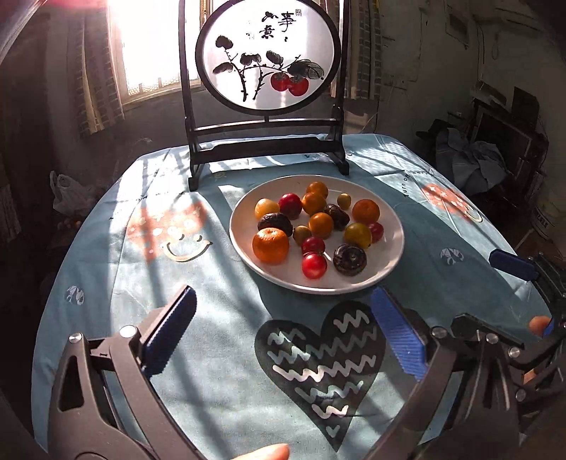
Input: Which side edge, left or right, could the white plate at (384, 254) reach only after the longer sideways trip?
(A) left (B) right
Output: A
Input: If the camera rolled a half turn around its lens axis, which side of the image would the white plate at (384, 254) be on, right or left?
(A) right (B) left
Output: B
